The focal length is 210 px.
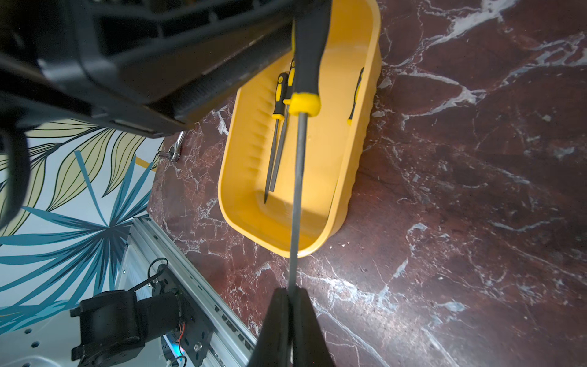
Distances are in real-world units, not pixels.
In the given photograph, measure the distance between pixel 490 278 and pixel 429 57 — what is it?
0.628 feet

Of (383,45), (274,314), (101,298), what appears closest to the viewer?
(274,314)

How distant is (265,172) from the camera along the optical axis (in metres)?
0.306

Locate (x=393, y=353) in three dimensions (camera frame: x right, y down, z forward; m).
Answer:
(0.100, 0.152, 0.195)

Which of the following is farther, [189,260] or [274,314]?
[189,260]

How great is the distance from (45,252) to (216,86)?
66.6cm

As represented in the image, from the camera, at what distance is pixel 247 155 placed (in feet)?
0.951

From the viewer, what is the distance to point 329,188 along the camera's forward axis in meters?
0.245

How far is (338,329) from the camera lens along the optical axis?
226 millimetres

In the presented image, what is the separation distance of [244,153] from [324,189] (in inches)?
4.70

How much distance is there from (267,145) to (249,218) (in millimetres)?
104

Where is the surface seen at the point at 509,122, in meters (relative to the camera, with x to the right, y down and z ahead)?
(0.179, -0.044, 0.166)

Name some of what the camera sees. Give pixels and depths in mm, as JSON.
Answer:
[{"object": "storage box", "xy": [251, 219], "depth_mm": 266}]

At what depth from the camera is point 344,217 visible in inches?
8.60

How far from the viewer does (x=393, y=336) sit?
19.6cm

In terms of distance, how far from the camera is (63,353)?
0.785ft

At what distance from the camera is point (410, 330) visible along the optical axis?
18.9 centimetres

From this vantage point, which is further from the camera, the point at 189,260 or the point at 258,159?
the point at 189,260
